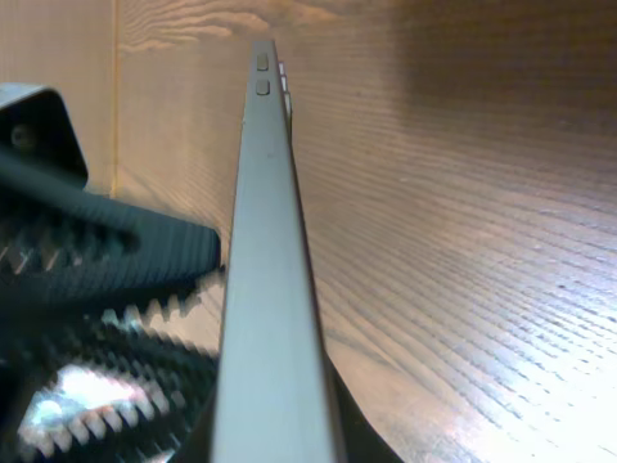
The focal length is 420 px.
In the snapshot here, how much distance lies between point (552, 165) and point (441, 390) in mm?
110

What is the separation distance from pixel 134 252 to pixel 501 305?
0.15 metres

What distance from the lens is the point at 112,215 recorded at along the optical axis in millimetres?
73

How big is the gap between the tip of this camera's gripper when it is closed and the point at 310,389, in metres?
0.04

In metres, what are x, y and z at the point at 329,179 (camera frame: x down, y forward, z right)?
(-0.031, 0.255, 0.012)

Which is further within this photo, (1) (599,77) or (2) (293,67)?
(2) (293,67)

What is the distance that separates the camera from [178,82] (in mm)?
448

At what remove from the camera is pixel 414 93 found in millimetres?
202

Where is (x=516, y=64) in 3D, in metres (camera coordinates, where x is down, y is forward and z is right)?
(-0.063, 0.165, 0.077)

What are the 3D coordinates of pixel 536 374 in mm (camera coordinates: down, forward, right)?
(54, 167, 86)

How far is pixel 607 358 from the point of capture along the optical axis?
0.15 m

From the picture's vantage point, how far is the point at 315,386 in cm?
6.1

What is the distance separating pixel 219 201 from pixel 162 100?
0.639 ft

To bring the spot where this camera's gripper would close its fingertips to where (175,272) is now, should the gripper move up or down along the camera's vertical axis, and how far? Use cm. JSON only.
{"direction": "up", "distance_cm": 2.8}

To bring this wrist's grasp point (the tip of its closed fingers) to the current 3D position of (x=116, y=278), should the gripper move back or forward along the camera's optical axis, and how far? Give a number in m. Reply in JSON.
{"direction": "back", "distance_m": 0.032}

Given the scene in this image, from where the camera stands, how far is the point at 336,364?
0.27m

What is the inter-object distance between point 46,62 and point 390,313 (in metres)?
0.69

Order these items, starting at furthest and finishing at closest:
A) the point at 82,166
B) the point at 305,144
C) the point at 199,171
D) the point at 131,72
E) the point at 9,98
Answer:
the point at 131,72
the point at 199,171
the point at 305,144
the point at 82,166
the point at 9,98

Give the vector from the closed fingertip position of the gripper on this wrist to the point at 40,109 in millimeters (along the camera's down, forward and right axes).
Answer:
(-77, 43, -84)

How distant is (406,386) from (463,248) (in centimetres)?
8.0

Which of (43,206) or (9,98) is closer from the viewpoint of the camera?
(43,206)

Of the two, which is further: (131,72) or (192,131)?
(131,72)

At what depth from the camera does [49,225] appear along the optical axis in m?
0.07

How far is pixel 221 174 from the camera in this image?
0.38 metres

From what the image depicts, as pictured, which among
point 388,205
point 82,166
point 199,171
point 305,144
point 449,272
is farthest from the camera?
point 199,171

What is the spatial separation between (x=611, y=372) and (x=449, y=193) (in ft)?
0.28

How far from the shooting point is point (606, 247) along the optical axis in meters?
0.15
